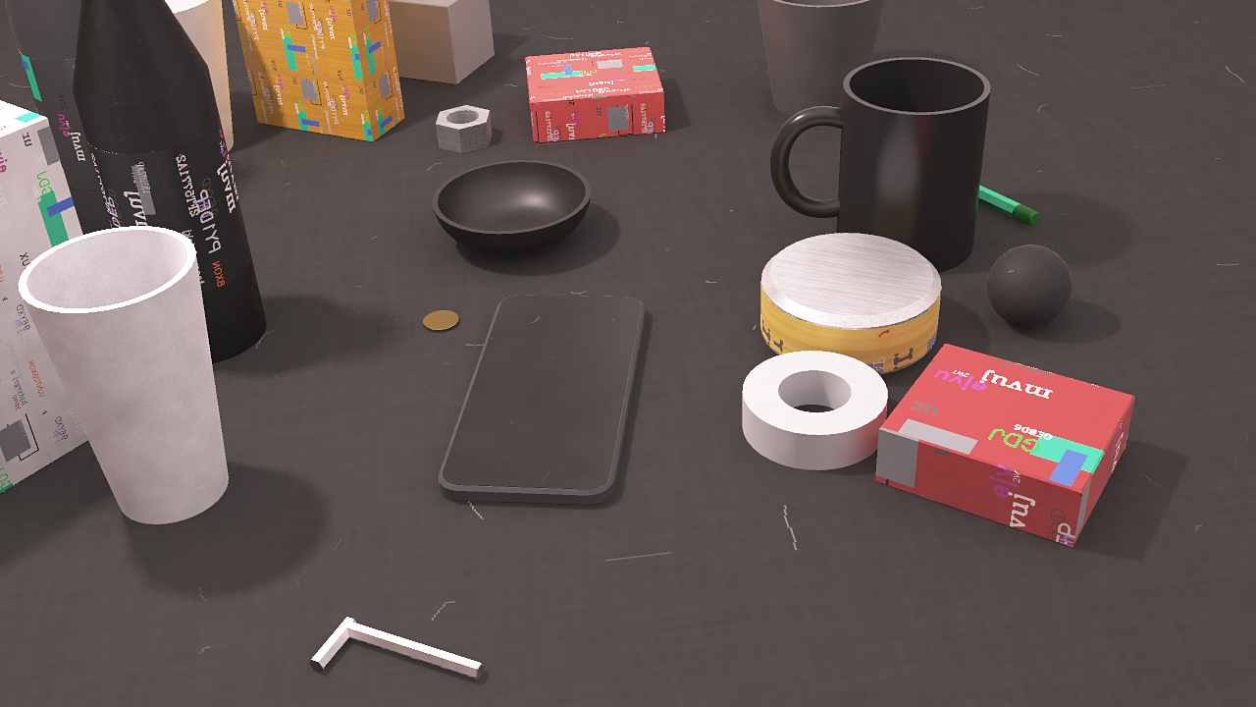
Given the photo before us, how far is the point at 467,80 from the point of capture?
3.147ft

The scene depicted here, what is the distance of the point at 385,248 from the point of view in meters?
0.763

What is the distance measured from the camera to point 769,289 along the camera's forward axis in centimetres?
64.7

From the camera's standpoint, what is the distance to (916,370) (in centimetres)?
64.3

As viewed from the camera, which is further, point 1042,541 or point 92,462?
point 92,462

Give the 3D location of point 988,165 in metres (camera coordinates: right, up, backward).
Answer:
(0.215, 0.112, -0.815)

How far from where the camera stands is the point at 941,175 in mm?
683

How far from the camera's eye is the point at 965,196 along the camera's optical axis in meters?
0.698

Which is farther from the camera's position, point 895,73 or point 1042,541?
point 895,73

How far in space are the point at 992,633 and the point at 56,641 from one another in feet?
1.155

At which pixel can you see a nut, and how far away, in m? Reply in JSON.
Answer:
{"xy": [463, 129], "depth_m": 0.852}

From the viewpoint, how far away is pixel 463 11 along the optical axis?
3.090ft

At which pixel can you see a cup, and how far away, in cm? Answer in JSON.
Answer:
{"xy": [135, 364], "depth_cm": 52.4}

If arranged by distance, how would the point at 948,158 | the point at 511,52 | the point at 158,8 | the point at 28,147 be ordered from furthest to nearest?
1. the point at 511,52
2. the point at 948,158
3. the point at 158,8
4. the point at 28,147

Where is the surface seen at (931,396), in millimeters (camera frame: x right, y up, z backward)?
(128, -18, -577)

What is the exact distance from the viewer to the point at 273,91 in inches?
35.11

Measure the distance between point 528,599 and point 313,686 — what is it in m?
0.086

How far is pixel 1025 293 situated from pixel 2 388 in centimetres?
46.0

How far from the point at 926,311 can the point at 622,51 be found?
14.36 inches
